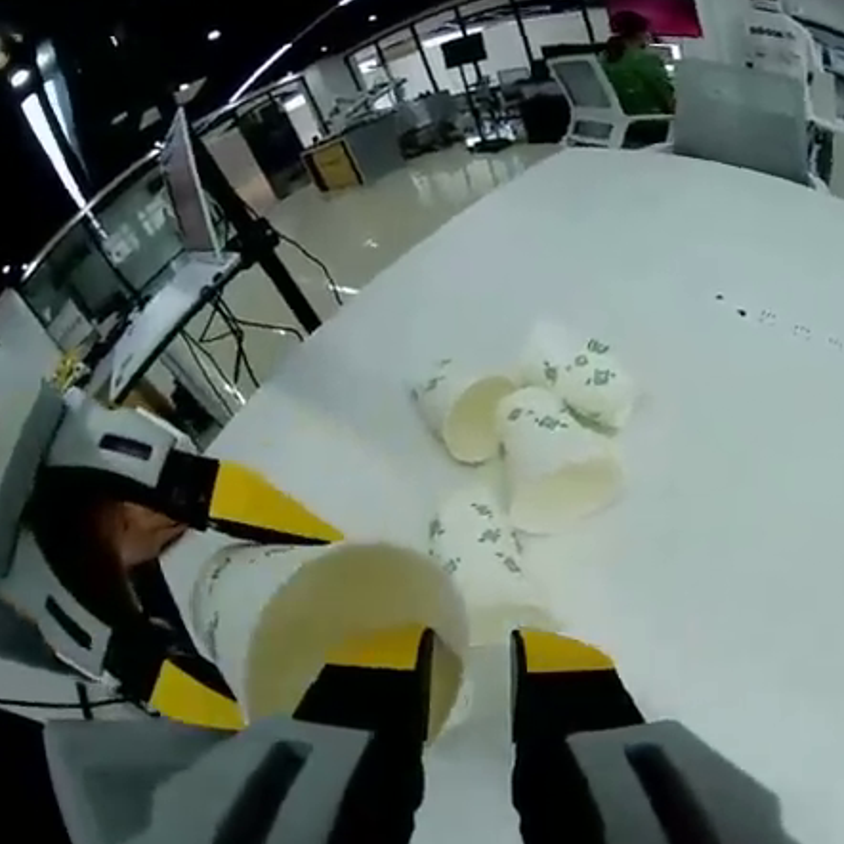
- estimated depth of the white cup near (566,474): 240 mm
- the white cup near (566,474) width estimate: 71 mm
